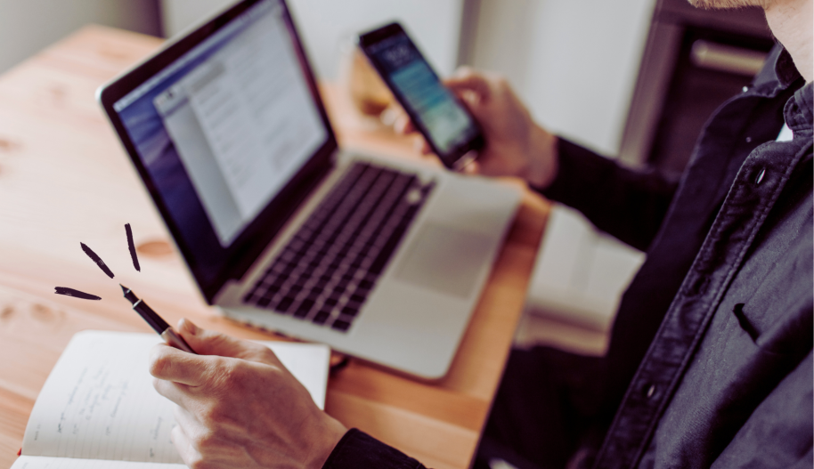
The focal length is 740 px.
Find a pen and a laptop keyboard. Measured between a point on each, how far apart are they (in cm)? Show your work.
Pen: pixel (156, 321), depth ≈ 49.9 cm
Laptop keyboard: pixel (341, 246), depth ≈ 71.3 cm
Gap across the image ≈ 11.5 cm
Depth gap = 71.3 - 49.9 = 21.4 cm
Distance = √(gap across the image² + depth gap²) = √(11.5² + 21.4²) = 24.3 cm
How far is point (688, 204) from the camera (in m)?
0.65
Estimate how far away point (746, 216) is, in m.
0.54
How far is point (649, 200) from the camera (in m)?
0.77
